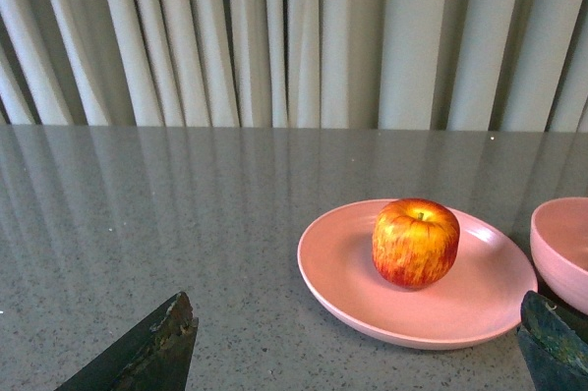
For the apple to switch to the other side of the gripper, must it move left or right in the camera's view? Left
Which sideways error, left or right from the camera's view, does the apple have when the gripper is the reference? Right
